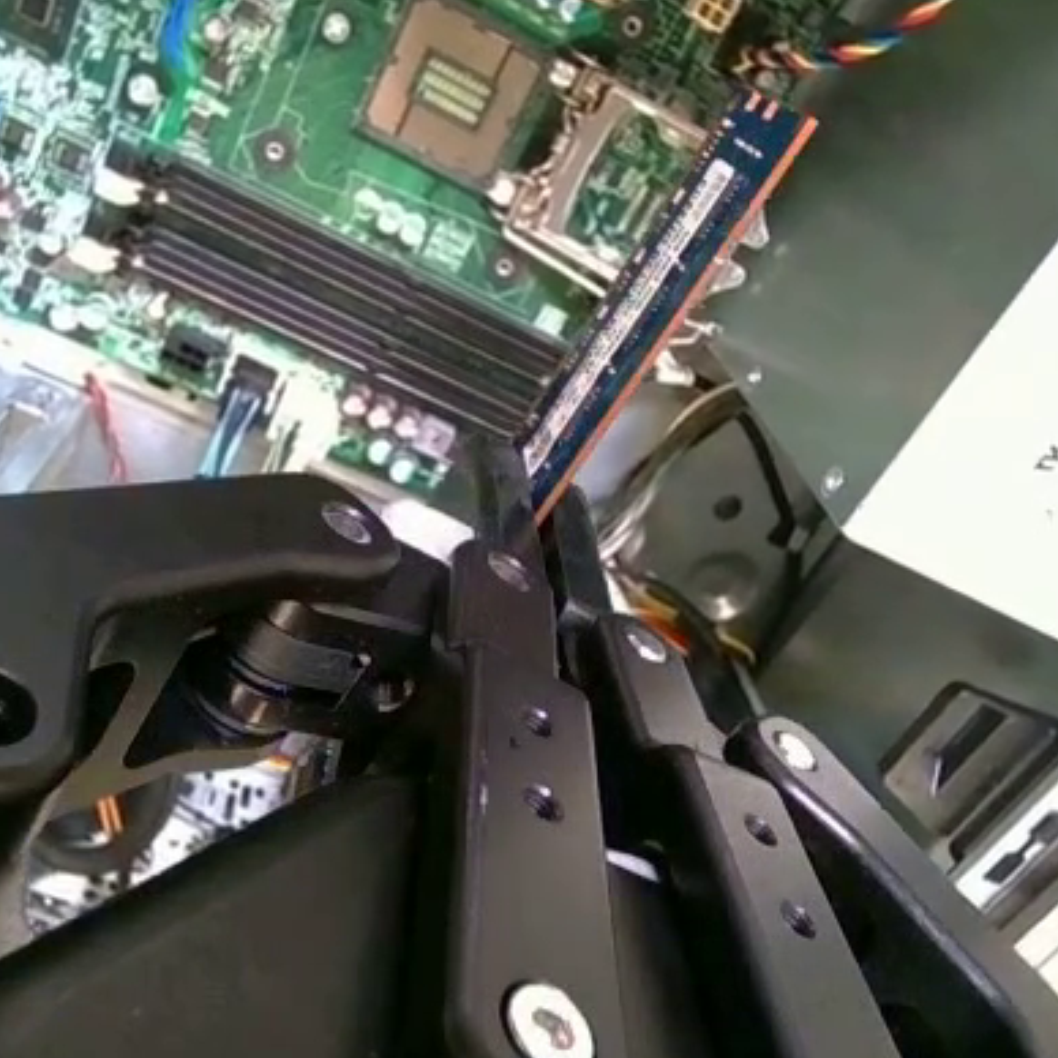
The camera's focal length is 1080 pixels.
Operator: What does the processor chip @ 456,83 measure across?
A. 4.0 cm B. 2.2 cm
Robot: A
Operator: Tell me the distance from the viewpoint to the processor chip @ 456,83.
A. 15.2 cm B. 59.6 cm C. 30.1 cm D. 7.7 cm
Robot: C
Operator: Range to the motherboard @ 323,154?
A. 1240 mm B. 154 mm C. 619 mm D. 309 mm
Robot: D
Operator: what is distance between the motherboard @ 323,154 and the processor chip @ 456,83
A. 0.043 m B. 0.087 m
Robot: A
